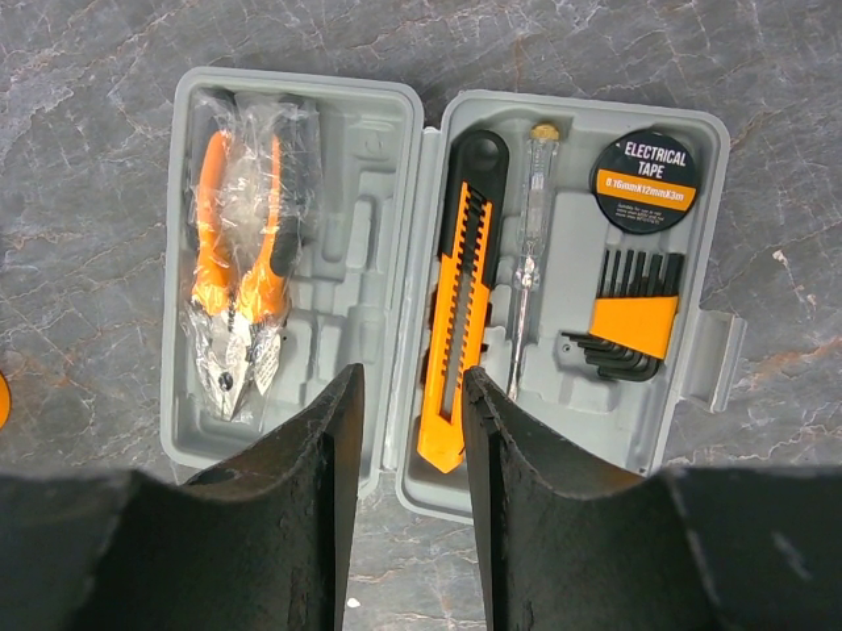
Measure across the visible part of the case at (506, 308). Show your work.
Actual size ≈ 26.4 cm
Edge pixels: (166, 278), (743, 329)
Apparent size = sqrt((743 - 166)^2 + (329 - 278)^2) = 579 px
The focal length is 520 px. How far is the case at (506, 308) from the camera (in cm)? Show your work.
Depth = focal length * actual size / apparent size = 520 * 26.4 / 579 = 23.7 cm
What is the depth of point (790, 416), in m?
0.247
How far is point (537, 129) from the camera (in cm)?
23.0
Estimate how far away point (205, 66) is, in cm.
26.3
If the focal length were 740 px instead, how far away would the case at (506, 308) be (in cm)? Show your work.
Depth = focal length * actual size / apparent size = 740 * 26.4 / 579 = 33.7 cm
